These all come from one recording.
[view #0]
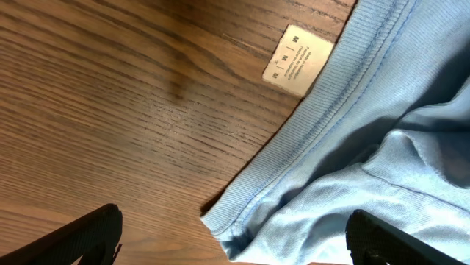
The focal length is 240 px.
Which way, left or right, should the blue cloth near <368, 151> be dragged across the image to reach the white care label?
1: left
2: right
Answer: 1
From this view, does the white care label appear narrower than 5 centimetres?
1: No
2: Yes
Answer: 2
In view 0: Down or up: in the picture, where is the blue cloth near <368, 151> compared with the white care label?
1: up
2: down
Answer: 2
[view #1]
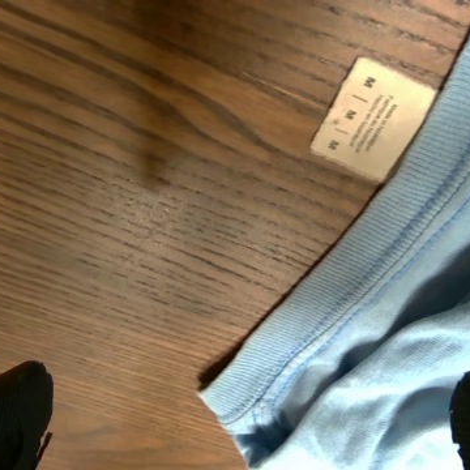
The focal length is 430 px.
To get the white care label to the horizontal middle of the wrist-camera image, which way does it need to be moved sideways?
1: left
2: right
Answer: 1
